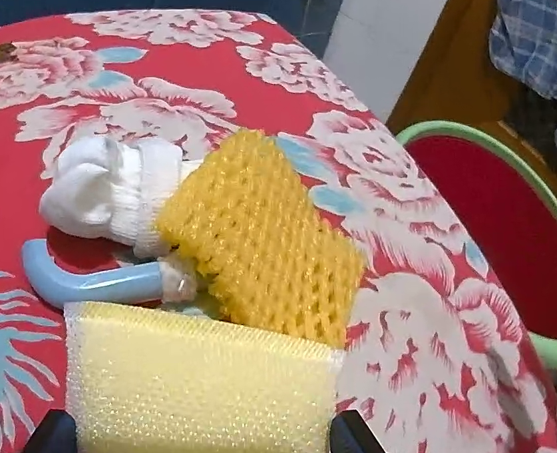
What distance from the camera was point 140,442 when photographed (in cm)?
10.1

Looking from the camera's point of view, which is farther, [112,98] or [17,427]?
[112,98]

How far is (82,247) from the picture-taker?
0.516 ft

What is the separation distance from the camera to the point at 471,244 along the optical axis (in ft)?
0.801

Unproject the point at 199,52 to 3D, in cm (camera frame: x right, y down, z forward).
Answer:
(-5.7, -14.1, 30.6)

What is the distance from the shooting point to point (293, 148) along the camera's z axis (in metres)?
0.245

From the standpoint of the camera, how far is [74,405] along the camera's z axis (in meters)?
0.100

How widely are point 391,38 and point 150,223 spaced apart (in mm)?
1282

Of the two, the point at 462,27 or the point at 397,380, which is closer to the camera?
the point at 397,380

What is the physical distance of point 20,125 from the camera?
0.656 feet

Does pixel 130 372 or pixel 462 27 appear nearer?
pixel 130 372

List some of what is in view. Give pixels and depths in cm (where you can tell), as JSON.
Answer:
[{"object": "pale yellow sponge", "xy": [203, 398], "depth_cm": 10.9}, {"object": "white rolled sock", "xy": [110, 185], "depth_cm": 13.7}, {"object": "yellow foam net", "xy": [263, 238]}, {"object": "blue curved handle", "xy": [84, 285], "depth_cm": 13.1}]

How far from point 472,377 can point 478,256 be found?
0.087 m

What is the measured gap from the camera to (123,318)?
0.113 m

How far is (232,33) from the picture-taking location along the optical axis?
13.86 inches

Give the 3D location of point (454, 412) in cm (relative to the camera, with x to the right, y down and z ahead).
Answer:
(8.3, 7.8, 16.1)

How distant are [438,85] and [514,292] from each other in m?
0.914

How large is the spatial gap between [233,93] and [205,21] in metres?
0.145
